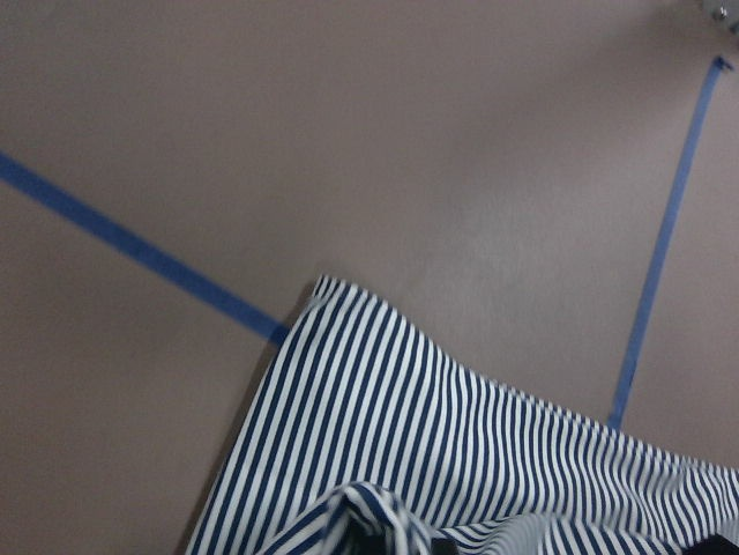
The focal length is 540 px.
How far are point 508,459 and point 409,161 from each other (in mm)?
165

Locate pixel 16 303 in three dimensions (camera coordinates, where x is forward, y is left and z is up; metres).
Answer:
(0.220, 0.145, -0.009)

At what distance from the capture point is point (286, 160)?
0.904 feet

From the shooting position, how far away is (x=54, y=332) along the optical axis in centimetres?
22.2

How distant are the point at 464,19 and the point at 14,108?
25.6 centimetres

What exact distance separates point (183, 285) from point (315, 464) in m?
0.100

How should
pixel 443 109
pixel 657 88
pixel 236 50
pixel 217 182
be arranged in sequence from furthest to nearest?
pixel 657 88
pixel 443 109
pixel 236 50
pixel 217 182

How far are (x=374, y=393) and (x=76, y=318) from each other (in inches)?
5.28

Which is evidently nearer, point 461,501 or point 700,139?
point 461,501

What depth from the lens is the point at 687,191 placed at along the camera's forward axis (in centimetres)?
36.8

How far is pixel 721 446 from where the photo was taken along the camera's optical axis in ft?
1.051

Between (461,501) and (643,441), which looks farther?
(643,441)

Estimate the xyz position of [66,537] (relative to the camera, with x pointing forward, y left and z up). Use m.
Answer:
(0.206, 0.117, -0.099)

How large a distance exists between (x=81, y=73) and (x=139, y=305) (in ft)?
0.377

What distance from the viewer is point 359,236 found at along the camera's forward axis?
0.278 meters

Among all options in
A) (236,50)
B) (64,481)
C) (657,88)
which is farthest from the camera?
(657,88)

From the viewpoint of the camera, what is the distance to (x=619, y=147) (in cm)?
35.7

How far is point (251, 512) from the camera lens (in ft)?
0.746

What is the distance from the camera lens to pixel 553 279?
311 mm

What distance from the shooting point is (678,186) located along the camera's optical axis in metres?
0.366

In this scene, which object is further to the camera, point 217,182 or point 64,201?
point 217,182

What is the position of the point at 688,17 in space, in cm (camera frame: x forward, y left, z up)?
(41.4, -24.7, 20.4)

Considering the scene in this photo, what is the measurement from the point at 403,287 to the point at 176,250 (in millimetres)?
112
